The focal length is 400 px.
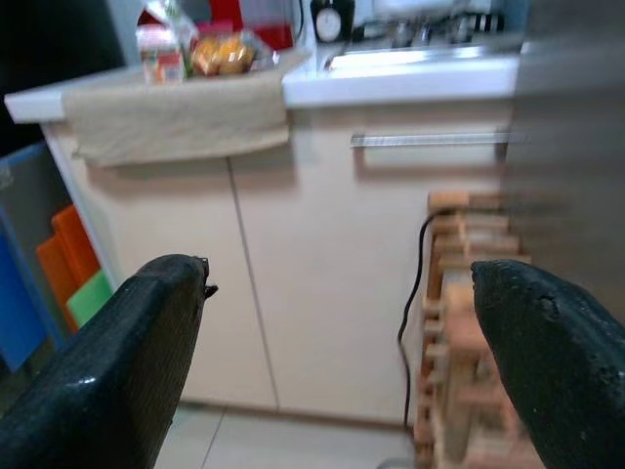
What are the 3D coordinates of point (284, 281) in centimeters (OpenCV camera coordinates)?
(-4.8, 8.9, 66.9)

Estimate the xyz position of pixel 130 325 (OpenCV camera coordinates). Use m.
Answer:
(-0.030, 0.016, 0.064)

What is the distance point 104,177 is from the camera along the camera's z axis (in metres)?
0.629

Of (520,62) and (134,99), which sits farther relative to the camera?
(134,99)

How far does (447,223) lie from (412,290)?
0.158m

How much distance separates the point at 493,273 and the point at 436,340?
565 mm

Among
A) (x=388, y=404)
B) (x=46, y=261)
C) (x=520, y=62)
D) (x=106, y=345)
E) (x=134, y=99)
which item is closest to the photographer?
(x=106, y=345)

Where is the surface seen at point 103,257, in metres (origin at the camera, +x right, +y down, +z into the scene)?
(-0.383, 0.051, 0.719)

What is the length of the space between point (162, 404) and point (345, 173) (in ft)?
1.633

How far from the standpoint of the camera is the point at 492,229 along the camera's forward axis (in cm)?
46.6

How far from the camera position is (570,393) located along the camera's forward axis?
0.214 ft

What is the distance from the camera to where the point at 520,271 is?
3.34 inches

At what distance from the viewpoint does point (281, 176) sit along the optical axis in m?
0.573

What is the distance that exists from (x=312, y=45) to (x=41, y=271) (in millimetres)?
705

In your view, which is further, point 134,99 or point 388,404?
point 388,404

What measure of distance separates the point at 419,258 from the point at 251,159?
283 millimetres

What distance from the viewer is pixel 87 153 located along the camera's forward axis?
578 millimetres

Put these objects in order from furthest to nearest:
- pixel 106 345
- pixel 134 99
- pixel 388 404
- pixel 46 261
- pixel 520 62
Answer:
1. pixel 388 404
2. pixel 46 261
3. pixel 134 99
4. pixel 520 62
5. pixel 106 345

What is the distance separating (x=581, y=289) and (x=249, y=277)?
630 mm

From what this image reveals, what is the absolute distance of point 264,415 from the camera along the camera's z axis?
36.25 inches

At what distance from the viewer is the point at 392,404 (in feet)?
2.571

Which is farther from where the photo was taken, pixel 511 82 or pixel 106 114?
pixel 106 114

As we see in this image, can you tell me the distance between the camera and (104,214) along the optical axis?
0.667 m
